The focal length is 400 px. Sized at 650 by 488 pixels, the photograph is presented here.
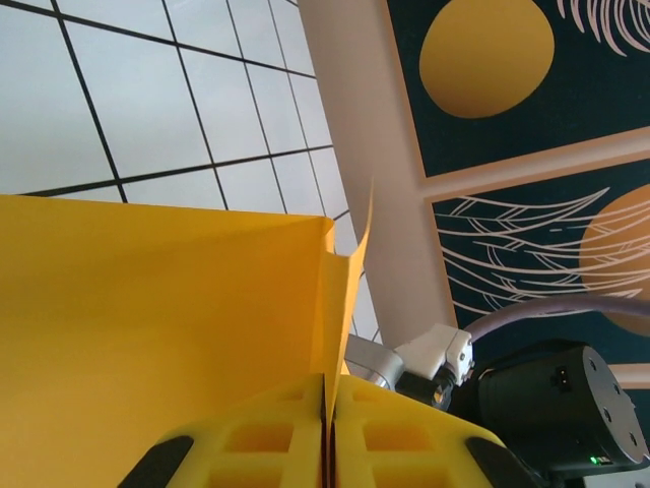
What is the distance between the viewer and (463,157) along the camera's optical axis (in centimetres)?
62.4

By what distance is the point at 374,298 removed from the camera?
0.731 metres

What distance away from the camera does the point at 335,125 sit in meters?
0.670

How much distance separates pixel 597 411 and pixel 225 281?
178mm

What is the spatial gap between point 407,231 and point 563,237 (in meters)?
0.234

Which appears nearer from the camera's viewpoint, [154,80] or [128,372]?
[128,372]

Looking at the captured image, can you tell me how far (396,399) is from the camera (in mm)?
76

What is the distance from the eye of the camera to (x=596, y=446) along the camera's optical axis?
18.4cm

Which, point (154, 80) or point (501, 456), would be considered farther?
point (154, 80)

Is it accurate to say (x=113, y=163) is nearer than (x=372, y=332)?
Yes

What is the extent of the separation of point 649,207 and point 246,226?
2.116 ft

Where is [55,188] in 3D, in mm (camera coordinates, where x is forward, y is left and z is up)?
(216, 146, 31)

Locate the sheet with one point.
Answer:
[153,325]

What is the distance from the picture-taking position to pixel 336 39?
0.639 m

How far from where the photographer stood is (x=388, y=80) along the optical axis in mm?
631

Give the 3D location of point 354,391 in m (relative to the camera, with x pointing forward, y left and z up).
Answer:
(0.080, -0.006, -0.029)

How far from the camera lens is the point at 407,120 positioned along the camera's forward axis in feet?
2.088

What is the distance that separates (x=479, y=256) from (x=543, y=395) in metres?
0.479
